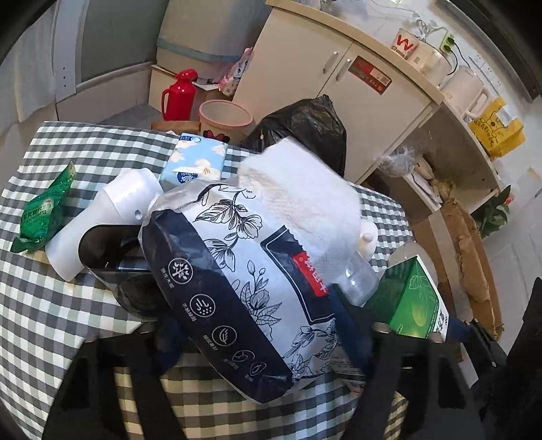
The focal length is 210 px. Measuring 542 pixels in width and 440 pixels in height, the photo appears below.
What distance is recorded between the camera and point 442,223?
0.865 ft

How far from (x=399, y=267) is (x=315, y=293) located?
0.112 meters

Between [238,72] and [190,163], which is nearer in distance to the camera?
[190,163]

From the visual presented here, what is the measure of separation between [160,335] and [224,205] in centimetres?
5.9

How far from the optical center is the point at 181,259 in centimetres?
7.2

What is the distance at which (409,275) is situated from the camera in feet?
0.409

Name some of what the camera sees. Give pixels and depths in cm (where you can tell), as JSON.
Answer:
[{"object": "white bottle", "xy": [111, 216], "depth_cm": 10.9}, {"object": "checked worktop", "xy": [60, 304]}, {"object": "small blue tissue packet", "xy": [196, 159], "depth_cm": 17.7}, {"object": "tissue pack", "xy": [244, 281], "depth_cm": 7.5}, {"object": "green sachet", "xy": [44, 209]}]

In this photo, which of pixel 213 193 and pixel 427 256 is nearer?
pixel 213 193

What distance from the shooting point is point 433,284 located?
129mm

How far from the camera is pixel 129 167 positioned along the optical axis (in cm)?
16.4

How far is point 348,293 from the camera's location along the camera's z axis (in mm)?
112

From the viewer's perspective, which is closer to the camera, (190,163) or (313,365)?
(313,365)

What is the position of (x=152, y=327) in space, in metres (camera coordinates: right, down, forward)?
(-0.044, 0.038, 0.070)

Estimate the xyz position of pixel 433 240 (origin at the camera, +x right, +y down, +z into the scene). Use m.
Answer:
(0.301, 0.015, 0.280)

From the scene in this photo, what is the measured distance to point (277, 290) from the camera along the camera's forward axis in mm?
79

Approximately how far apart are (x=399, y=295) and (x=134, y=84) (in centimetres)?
138.9

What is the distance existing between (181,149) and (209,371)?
187 millimetres

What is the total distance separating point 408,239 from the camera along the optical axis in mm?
274
